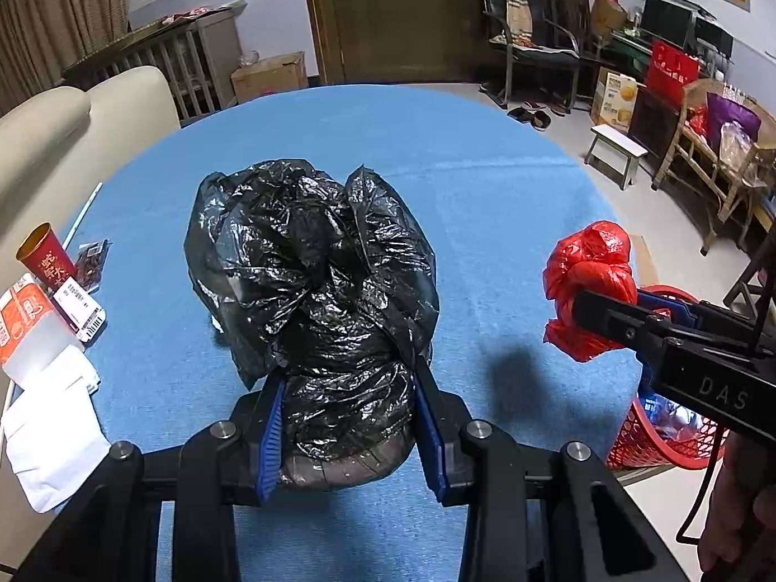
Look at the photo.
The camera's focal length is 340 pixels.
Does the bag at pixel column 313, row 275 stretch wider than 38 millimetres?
Yes.
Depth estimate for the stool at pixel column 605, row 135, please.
About 1223 millimetres.
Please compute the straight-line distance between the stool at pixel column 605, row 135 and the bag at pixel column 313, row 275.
About 1854 millimetres.
